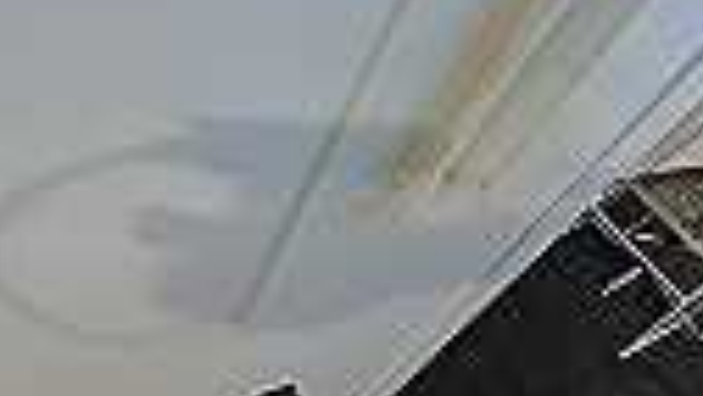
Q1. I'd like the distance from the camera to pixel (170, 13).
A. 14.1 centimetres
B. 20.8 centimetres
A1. B

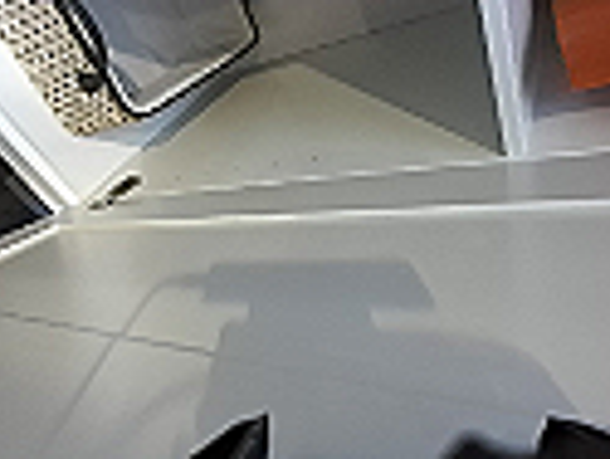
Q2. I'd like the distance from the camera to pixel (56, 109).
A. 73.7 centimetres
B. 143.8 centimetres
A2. A

